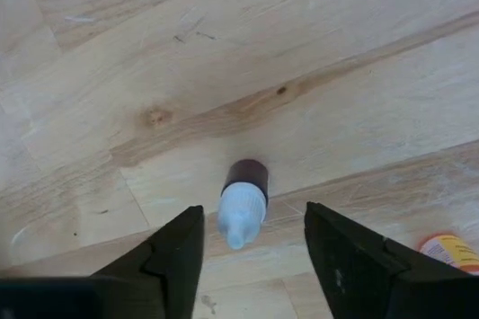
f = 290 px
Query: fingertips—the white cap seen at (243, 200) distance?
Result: 0.012 meters
